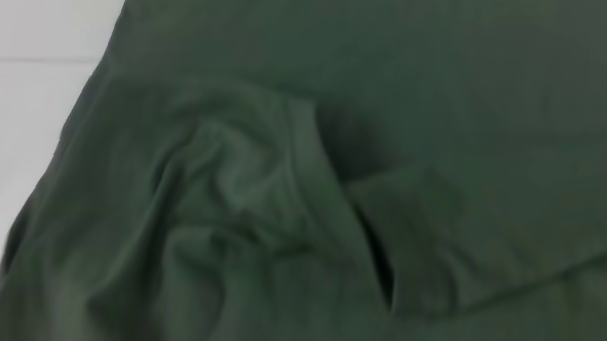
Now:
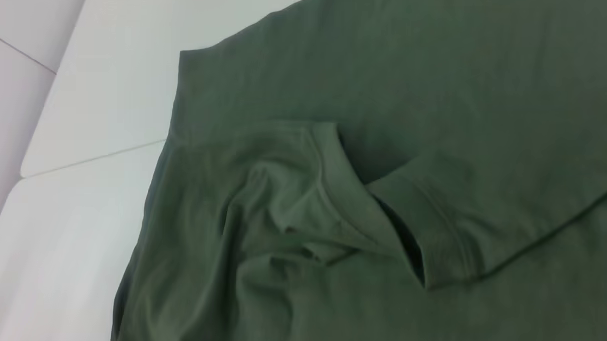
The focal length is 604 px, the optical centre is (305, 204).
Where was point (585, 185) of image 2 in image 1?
[578, 243]
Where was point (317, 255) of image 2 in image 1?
[265, 242]
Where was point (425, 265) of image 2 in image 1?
[397, 290]
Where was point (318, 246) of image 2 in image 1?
[268, 232]
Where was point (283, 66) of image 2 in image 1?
[257, 17]
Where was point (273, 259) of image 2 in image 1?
[214, 235]
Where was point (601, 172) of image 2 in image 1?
[597, 233]
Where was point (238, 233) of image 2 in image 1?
[174, 194]
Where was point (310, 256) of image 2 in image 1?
[256, 241]
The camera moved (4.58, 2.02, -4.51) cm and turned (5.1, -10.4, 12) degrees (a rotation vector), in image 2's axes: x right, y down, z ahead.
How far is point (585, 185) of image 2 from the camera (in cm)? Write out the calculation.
In image 1: (578, 243)
Lens distortion: small
Corrected for the turn = (578, 243) rotated by (-5.1, 10.4, -12) degrees = (734, 227)
Disparity in x = 734 - 585 = 149 px
Pixels from centre = 734 - 305 = 429 px
Depth = (focal length * move right - pixels from centre * move ahead) / disparity = (604 * 4.58 - 429 * (-4.51)) / 149 = (2766.32 - (-1934.79)) / 149 = 4701.11 / 149 = 31.6 cm
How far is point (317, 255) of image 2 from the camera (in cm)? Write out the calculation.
In image 1: (265, 242)
Lens distortion: small
Corrected for the turn = (265, 242) rotated by (-5.1, 10.4, -12) degrees = (389, 293)
Disparity in x = 389 - 317 = 72 px
Pixels from centre = 389 - 305 = 84 px
Depth = (focal length * move right - pixels from centre * move ahead) / disparity = (604 * 4.58 - 84 * (-4.51)) / 72 = (2766.32 - (-378.84)) / 72 = 3145.16 / 72 = 43.7 cm
